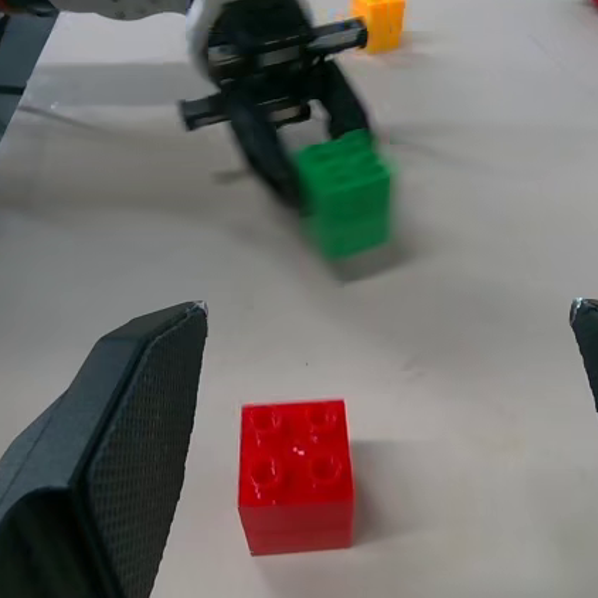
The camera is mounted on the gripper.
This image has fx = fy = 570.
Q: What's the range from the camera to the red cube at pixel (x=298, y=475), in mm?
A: I'd say 147 millimetres.
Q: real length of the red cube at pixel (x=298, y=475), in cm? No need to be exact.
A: I'd say 4 centimetres.
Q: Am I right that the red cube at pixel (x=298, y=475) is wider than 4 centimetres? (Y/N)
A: N
